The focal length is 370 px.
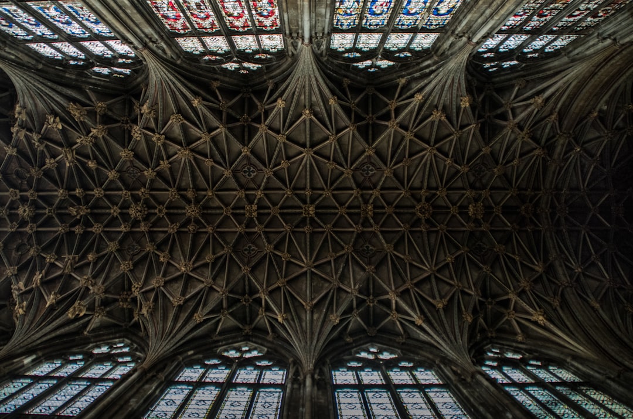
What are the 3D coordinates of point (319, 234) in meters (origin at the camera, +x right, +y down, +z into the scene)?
(0.13, 1.26, 18.55)

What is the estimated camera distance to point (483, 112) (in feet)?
53.9

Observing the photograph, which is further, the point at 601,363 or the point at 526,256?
the point at 526,256

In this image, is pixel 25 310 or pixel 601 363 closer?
pixel 601 363

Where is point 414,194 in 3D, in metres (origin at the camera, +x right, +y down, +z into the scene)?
(4.78, -0.75, 18.22)

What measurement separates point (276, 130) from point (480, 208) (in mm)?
10361

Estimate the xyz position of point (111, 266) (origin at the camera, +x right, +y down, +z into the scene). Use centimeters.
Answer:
(-976, 274, 1773)

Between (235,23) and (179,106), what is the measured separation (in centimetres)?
494

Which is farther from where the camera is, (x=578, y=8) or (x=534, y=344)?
(x=534, y=344)

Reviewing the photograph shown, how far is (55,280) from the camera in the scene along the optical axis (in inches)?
682

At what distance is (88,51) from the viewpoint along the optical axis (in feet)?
44.9

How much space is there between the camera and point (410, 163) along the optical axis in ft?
58.1

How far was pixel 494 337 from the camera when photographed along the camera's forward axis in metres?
16.7

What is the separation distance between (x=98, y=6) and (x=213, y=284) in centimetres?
1173

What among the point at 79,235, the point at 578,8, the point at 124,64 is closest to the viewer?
the point at 578,8

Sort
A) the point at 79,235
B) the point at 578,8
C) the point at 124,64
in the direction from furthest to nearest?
the point at 79,235 → the point at 124,64 → the point at 578,8

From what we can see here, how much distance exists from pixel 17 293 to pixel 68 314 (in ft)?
8.96

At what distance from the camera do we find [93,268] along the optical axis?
1747cm

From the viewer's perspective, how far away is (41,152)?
16.7m

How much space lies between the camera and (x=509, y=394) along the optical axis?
12.3 metres

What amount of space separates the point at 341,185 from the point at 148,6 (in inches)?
419

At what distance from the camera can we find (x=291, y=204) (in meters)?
18.4

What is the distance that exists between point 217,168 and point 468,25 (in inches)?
468
